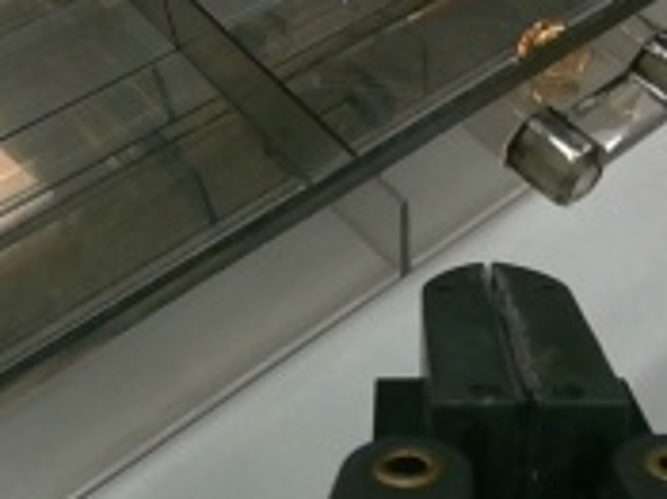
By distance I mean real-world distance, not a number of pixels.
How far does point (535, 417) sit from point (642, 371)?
0.391 ft

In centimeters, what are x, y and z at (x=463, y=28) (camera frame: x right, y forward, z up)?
(3.6, 22.5, 6.0)

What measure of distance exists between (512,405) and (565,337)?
0.58 inches

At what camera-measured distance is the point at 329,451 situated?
178mm

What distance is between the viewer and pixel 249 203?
0.712 feet

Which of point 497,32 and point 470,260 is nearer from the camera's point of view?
point 470,260

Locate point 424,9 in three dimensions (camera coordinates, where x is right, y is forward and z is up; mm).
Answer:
(24, 217, 63)

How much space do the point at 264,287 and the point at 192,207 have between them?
0.114 m

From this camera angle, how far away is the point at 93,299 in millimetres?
206

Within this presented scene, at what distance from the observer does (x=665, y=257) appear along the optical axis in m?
0.199

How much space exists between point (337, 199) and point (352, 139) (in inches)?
5.17

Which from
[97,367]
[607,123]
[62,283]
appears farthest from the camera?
[62,283]

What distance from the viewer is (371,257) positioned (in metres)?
0.108

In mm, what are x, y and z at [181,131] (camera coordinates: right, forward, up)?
(-35, 201, 28)

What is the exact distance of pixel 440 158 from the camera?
0.105 meters

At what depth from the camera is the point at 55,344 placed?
0.087 meters

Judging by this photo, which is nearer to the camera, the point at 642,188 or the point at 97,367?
the point at 97,367

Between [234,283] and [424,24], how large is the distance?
14.4 cm

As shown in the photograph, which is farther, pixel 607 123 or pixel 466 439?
pixel 607 123

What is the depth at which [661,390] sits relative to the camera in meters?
0.176

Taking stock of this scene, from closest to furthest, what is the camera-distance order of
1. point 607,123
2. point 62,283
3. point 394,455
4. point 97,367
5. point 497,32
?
1. point 394,455
2. point 97,367
3. point 607,123
4. point 62,283
5. point 497,32

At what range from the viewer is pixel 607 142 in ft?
0.373
